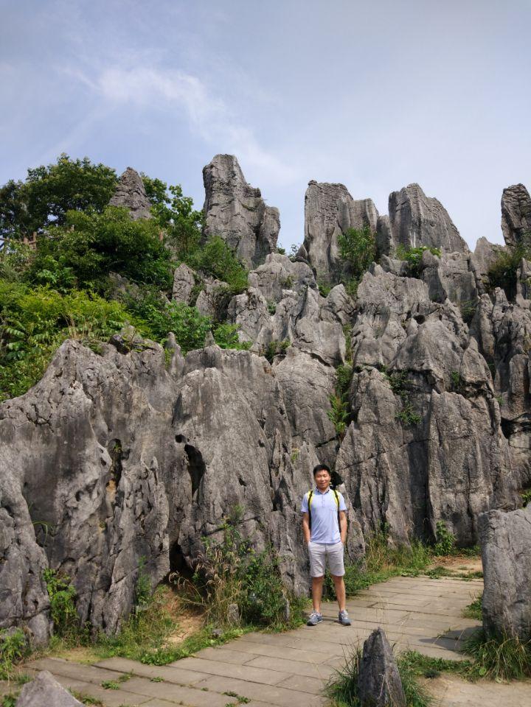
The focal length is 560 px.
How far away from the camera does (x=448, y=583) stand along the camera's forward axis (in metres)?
9.52

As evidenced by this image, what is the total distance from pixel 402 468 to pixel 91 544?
753 cm

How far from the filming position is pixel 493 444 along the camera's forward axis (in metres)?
12.8

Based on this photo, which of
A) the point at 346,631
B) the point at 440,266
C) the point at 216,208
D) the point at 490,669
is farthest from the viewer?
the point at 216,208

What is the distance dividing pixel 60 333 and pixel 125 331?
5.59 ft

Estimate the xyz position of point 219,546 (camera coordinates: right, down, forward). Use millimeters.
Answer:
(-644, 2703, 7879)

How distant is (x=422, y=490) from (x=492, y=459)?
1723mm

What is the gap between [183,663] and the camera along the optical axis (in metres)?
5.98

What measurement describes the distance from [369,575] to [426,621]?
8.32 feet

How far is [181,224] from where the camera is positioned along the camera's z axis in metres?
25.0

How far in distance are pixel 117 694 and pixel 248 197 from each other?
28.6m

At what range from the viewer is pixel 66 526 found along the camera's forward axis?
737 cm

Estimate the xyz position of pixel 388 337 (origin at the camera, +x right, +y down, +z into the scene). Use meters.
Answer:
(3.55, -0.46, 16.30)

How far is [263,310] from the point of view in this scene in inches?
740

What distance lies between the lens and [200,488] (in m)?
8.44

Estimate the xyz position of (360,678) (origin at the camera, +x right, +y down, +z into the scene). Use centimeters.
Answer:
(76, 260, 451)

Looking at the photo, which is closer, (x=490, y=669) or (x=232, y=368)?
(x=490, y=669)

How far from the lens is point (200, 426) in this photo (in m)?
9.18

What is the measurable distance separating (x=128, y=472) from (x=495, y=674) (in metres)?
5.04

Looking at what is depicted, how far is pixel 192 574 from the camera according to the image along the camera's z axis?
331 inches

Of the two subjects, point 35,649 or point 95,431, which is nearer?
point 35,649

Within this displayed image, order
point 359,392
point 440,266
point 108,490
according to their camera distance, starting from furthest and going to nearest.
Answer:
1. point 440,266
2. point 359,392
3. point 108,490

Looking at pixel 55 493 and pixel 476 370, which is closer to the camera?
pixel 55 493
